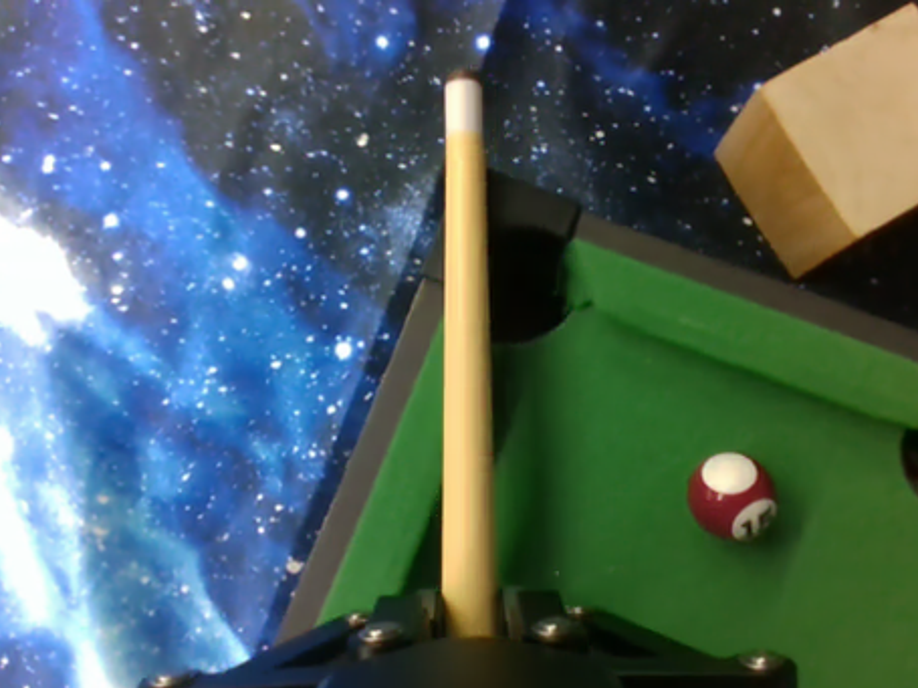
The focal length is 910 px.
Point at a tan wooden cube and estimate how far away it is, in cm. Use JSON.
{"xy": [860, 132], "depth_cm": 28.4}
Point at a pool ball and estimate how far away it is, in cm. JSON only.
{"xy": [731, 497], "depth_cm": 25.2}
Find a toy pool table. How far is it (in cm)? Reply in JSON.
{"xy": [884, 646], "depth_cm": 26.9}
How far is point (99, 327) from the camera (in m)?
0.336
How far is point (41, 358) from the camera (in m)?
0.335
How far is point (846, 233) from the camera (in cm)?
28.3
